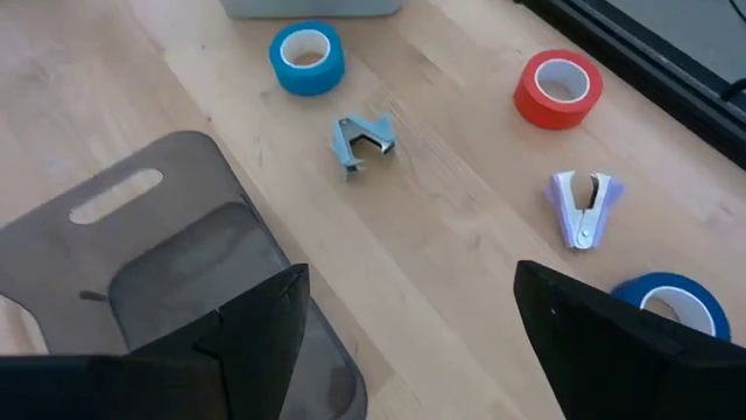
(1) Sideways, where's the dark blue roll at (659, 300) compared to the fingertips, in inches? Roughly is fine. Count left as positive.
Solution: -7
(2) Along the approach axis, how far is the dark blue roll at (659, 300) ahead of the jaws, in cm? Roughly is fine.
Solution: 11
